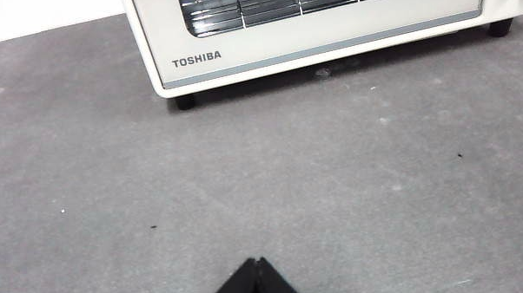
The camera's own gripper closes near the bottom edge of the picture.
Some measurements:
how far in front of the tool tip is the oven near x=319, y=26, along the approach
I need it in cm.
Still 26.9 cm.
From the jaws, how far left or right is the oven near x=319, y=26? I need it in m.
0.054 m to the right or so.
